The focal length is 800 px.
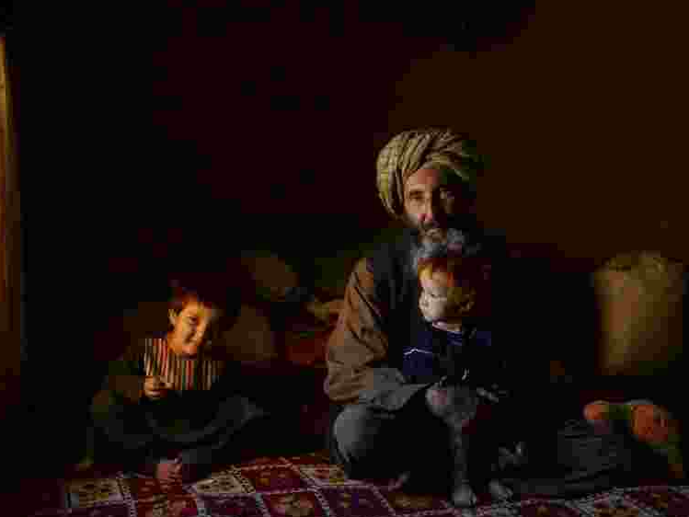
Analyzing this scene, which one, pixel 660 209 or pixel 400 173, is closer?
pixel 400 173

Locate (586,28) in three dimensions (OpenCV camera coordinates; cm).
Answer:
(139, -133, 464)

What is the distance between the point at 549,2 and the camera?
15.0 feet

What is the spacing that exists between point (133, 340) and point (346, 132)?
1620 millimetres

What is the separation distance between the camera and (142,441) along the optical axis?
322 centimetres

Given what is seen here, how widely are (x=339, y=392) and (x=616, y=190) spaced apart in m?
2.48

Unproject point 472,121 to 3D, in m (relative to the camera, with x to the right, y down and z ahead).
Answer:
(0.72, -0.77, 4.56)

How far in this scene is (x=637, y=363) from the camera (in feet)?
12.0

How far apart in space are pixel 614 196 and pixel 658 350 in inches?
54.5

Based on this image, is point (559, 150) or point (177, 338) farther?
point (559, 150)

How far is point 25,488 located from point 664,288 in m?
2.83

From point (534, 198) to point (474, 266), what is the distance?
1897 millimetres

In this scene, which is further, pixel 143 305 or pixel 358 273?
pixel 143 305

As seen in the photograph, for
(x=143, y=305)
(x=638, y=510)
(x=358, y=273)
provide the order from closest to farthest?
(x=638, y=510) < (x=358, y=273) < (x=143, y=305)

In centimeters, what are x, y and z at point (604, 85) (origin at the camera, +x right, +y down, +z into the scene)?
(152, -101, 470)

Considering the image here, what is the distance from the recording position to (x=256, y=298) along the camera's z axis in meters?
4.04

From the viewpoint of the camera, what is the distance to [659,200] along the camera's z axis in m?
4.82

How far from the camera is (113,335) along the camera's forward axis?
3880 millimetres

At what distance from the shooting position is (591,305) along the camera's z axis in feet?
12.4

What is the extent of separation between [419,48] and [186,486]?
266 centimetres

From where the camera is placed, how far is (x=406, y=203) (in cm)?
334

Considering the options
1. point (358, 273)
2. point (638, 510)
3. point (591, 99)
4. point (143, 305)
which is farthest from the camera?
point (591, 99)

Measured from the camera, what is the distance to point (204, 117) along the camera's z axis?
4290 millimetres
